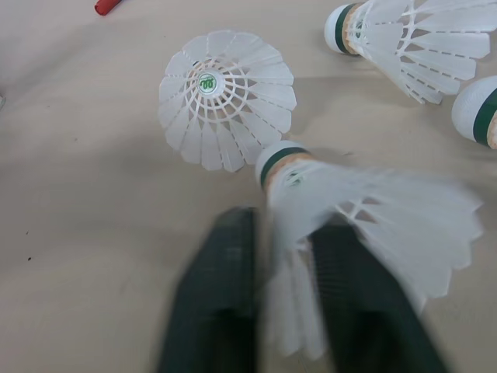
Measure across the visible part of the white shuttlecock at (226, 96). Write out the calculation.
Physical span ~ 7.3 cm
Opposite edges: (173, 147), (277, 50)
Span in pixels = sqrt((277 - 173)**2 + (147 - 50)**2) = 142 px
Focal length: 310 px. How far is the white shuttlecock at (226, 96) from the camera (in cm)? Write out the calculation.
Distance from the camera = focal length * physical span / span in pixels = 310 * 7.3 / 142 = 15.9 cm
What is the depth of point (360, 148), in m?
0.158
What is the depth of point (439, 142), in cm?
14.9
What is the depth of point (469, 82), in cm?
15.5
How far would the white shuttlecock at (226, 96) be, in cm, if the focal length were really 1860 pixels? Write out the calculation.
Distance from the camera = focal length * physical span / span in pixels = 1860 * 7.3 / 142 = 95.6 cm
